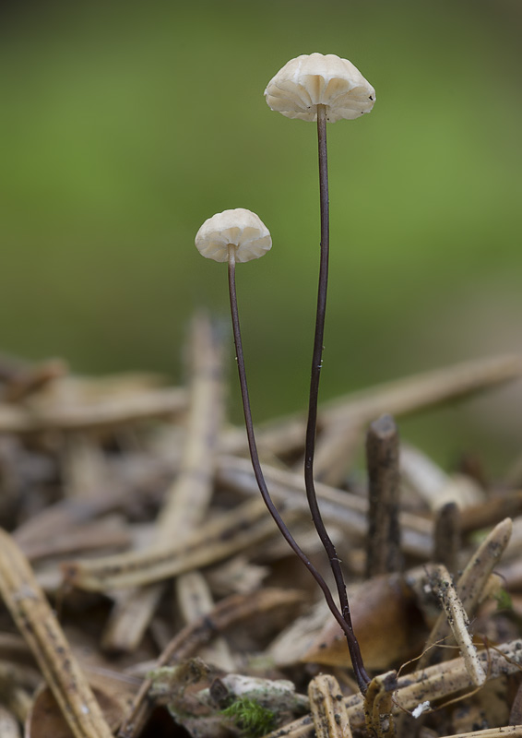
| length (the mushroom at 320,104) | 0.026 m |
